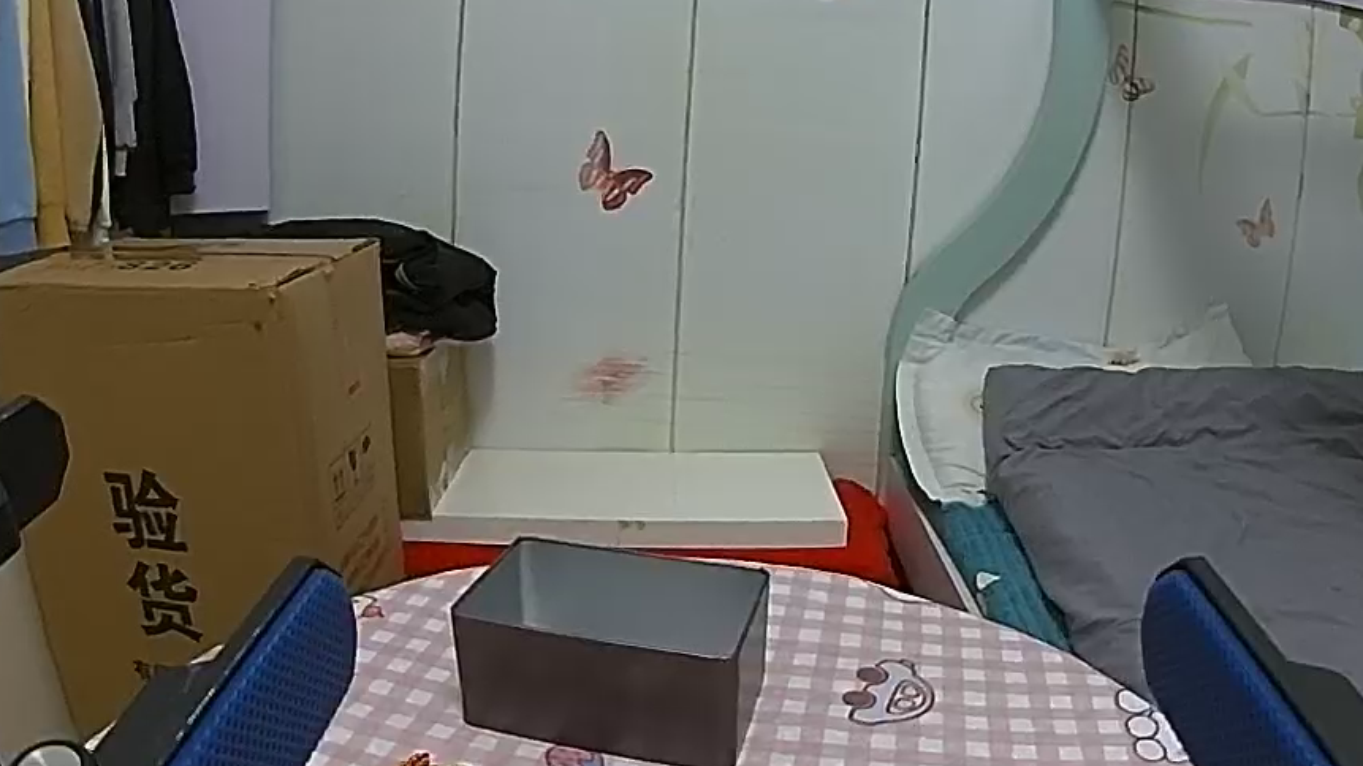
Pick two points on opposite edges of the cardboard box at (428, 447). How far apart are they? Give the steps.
True size ~ 24.7 cm
Edges: (428, 350), (428, 515)
Size in pixels = 515 - 350 = 165 px
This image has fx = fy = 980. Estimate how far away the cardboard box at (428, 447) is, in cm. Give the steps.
Depth = focal length * true size / size in pixels = 980 * 24.7 / 165 = 146.7 cm
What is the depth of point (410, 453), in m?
1.355
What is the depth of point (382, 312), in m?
1.352
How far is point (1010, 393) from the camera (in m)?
1.475
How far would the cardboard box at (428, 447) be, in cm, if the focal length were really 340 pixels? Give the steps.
Depth = focal length * true size / size in pixels = 340 * 24.7 / 165 = 50.9 cm
